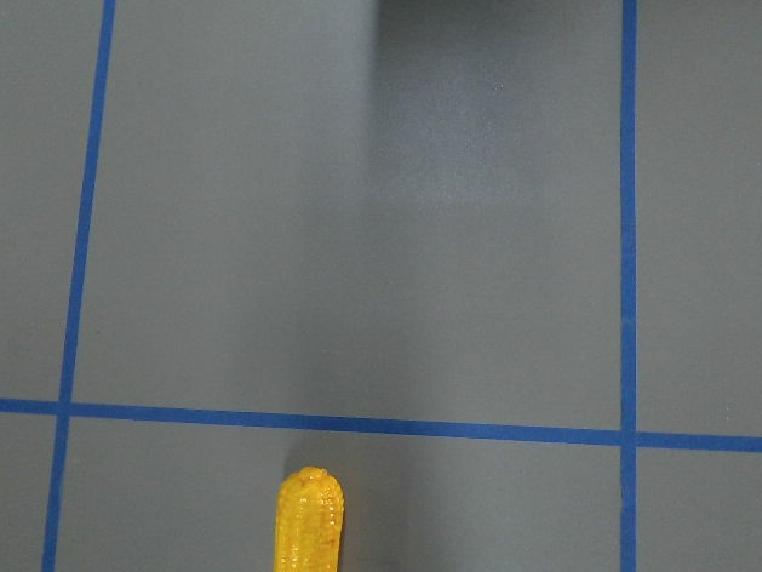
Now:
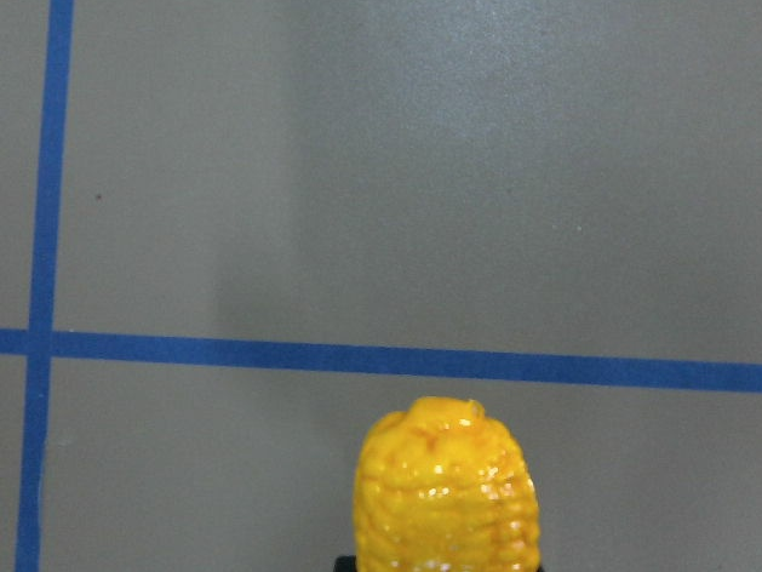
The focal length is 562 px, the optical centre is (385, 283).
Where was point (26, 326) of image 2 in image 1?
[57, 399]
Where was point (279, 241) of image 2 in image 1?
[189, 356]
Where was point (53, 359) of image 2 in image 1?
[72, 418]
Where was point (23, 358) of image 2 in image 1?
[54, 417]
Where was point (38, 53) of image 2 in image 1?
[69, 256]
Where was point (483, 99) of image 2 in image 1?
[293, 285]
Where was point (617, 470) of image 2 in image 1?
[354, 475]
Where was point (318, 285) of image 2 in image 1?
[208, 379]
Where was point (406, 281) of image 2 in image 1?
[252, 377]
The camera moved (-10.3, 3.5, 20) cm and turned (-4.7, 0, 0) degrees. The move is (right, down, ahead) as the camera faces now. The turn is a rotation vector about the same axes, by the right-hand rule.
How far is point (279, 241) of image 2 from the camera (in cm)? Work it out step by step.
Match in image 1: (189, 356)
Lens distortion: small
Corrected for the turn = (189, 356) rotated by (4.7, 0, 0) degrees = (190, 310)
Shift in x = 190 − 279 = -89 px
Pixels from centre = 190 − 385 = -195 px
Depth = (focal length × move right − pixels from centre × move ahead) ÷ shift = (562 × (-10.3) − (-195) × 20) ÷ (-89) = (-5788.6 − (-3900)) ÷ (-89) = -1888.6 ÷ (-89) = 21.2 cm
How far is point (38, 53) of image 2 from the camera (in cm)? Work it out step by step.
Match in image 1: (69, 256)
Lens distortion: small
Corrected for the turn = (69, 256) rotated by (4.7, 0, 0) degrees = (67, 210)
Shift in y = 210 − 53 = 157 px
Pixels from centre = 210 − 283 = -73 px
Depth = (focal length × move down − pixels from centre × move ahead) ÷ shift = (562 × 3.5 − (-73) × 20) ÷ 157 = (1967 − (-1460)) ÷ 157 = 3427 ÷ 157 = 21.8 cm
